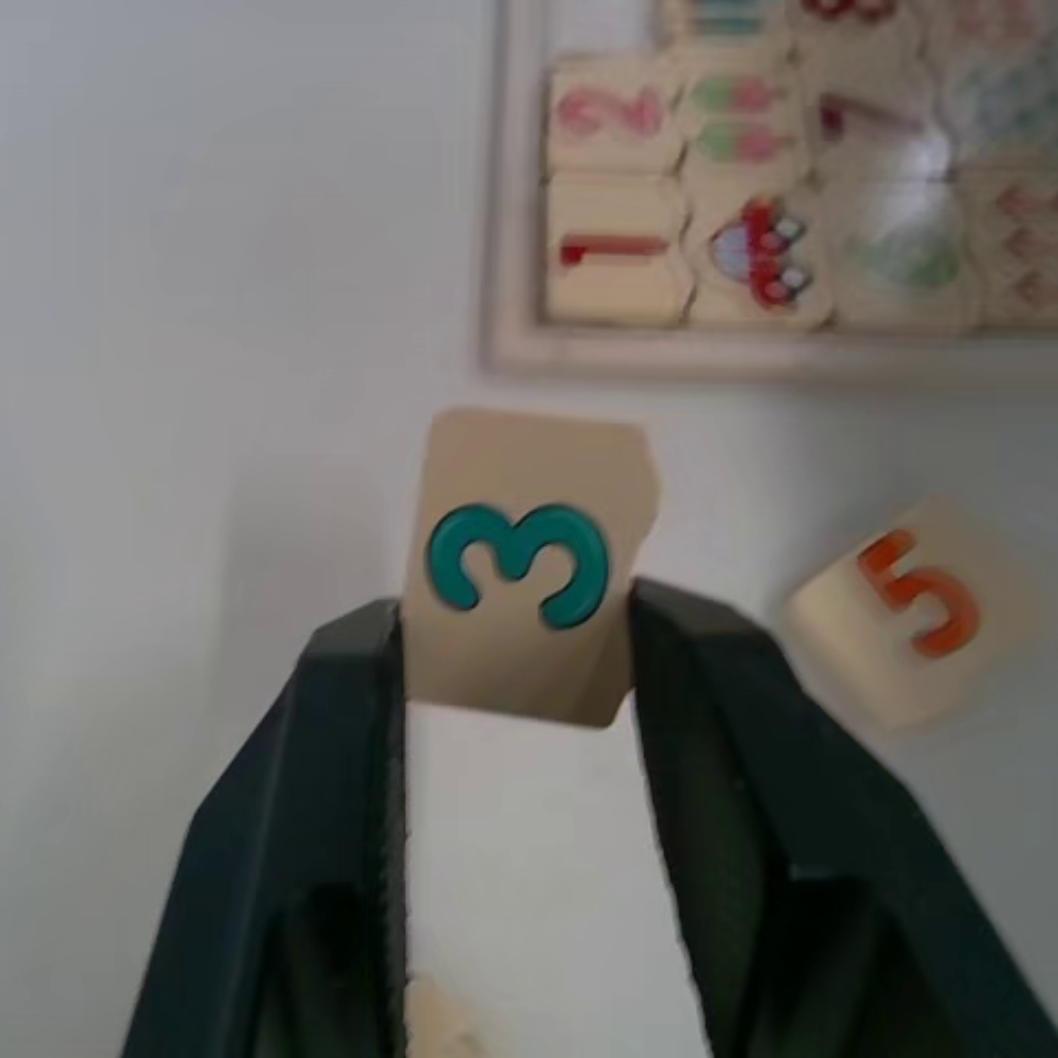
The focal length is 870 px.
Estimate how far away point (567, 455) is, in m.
0.099
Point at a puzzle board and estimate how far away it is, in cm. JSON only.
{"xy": [748, 188], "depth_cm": 17.7}
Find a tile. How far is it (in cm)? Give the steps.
Pixel: (616, 270)
Edges: (545, 250), (679, 250)
Span in the image = 679 − 545 = 134 px
True span ≈ 2.6 cm
Depth = focal length × true span ÷ span in the image = 870 × 2.6 ÷ 134 = 16.9 cm
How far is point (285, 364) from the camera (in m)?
0.171
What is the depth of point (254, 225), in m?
0.185
